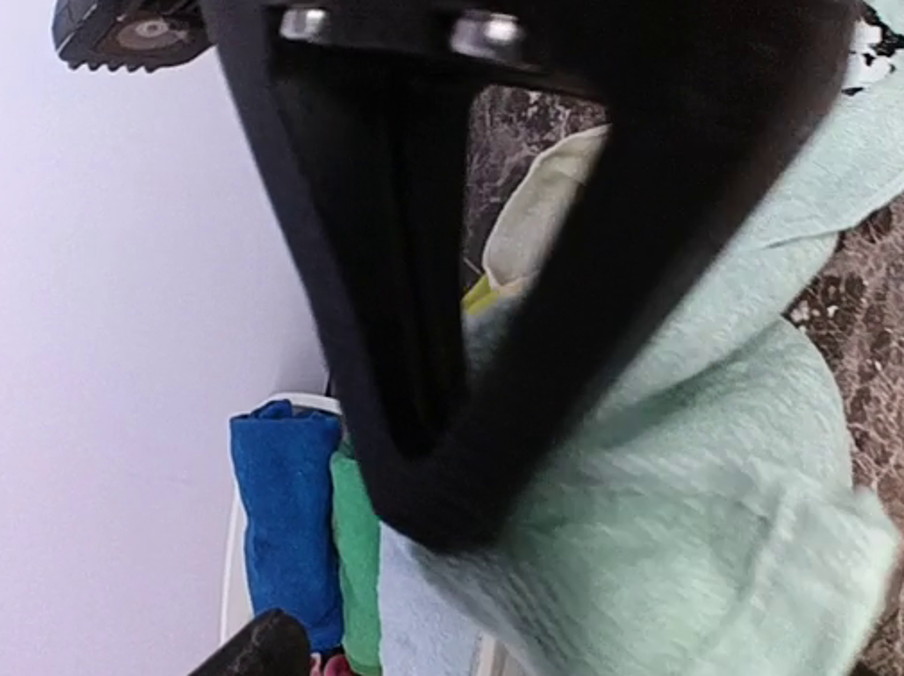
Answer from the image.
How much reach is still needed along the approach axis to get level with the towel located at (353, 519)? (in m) Approximately 0.194 m.
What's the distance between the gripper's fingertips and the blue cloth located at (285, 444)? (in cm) Approximately 27.9 cm.
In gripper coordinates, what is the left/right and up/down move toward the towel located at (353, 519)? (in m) 0.094 m left, then 0.155 m down.
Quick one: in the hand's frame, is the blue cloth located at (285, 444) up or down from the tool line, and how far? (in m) 0.117 m down.
